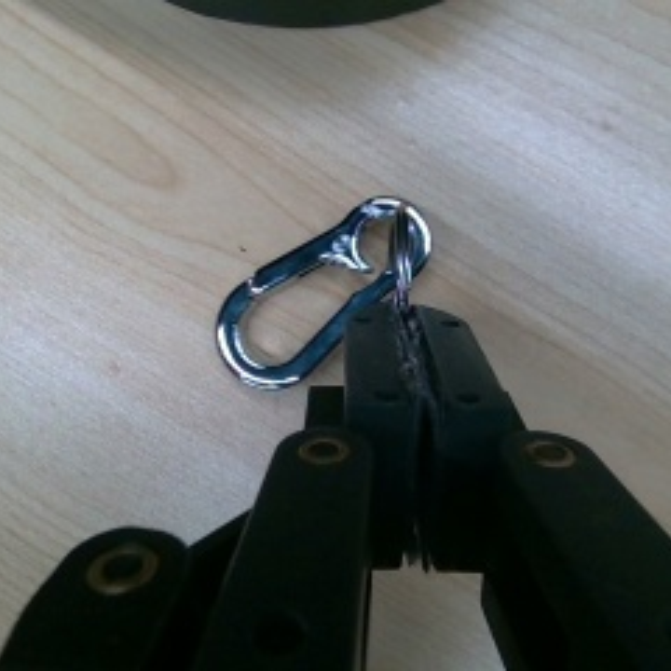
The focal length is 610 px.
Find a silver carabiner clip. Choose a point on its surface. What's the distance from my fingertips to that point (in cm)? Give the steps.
Where the fingertips would meet: pixel (399, 370), depth ≈ 11.2 cm
Silver carabiner clip: pixel (334, 250), depth ≈ 12.5 cm
Forward = object depth − fingertip depth = 12.5 − 11.2 = 1.3 cm
Right of the fingertips ≈ -1.2 cm
Down from the fingertips ≈ -2.4 cm
Straight-line distance = √(forward² + right² + down²) = √(1.3² + (-1.2)² + (-2.4)²) = 3.0 cm
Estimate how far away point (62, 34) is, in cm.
12.6
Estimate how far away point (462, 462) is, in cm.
8.0
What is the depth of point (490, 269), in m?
0.125
